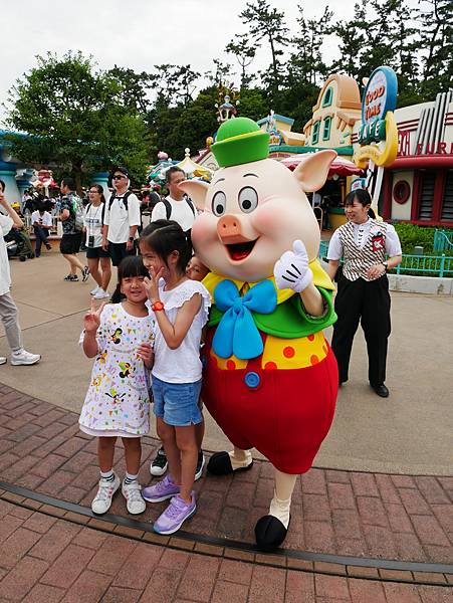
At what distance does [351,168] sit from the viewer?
12.3 m

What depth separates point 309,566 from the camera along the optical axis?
2.10 metres

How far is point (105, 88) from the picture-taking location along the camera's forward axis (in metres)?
16.2

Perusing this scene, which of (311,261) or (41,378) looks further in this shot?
(41,378)

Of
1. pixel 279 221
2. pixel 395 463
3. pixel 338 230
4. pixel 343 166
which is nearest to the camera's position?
pixel 279 221

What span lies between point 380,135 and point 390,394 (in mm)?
5624

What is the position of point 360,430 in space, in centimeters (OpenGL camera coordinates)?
(98, -94, -332)

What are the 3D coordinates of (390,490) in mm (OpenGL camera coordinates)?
(953, -1102, -2645)

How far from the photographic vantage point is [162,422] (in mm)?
2256

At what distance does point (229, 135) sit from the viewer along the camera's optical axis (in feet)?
6.75

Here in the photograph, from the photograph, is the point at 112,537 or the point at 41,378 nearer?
the point at 112,537

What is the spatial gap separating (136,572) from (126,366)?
0.92 meters

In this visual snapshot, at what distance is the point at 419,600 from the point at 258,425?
99 cm

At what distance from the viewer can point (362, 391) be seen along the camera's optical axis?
3.97 meters

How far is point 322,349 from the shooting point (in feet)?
6.89

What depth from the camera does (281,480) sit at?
2240 millimetres

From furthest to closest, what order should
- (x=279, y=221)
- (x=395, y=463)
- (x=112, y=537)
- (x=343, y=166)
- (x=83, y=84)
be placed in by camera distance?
(x=83, y=84) → (x=343, y=166) → (x=395, y=463) → (x=112, y=537) → (x=279, y=221)

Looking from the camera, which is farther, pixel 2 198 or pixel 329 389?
pixel 2 198

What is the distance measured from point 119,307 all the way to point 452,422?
2698mm

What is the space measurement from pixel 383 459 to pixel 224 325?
1641 millimetres

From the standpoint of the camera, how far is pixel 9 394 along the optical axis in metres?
3.76

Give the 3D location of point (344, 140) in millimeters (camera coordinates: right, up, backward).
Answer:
(3999, 5485, -15453)

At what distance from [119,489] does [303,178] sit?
1.97 metres
